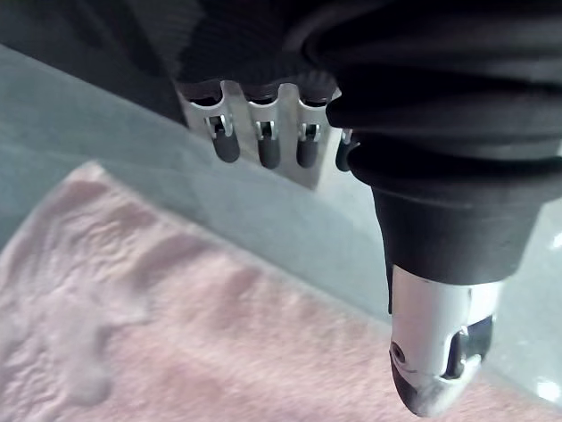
(1) please estimate depth for the point at (217,64)
Solution: ~8.5 cm
(2) please estimate depth for the point at (362,323)
Solution: ~20.2 cm
(3) please estimate depth for the point at (179,78)
Solution: ~9.3 cm
(4) please estimate depth for the point at (276,29)
Solution: ~6.9 cm
(5) please estimate depth for the point at (525,103)
Solution: ~4.7 cm
(6) please estimate depth for the point at (227,124)
Solution: ~15.3 cm
(7) Check whether the distance from the camera to the point at (540,54) exceeds 3 cm. (yes/no)
Solution: Yes
(8) How far is the point at (217,64) located from the point at (525,103)?
Solution: ~7.7 cm
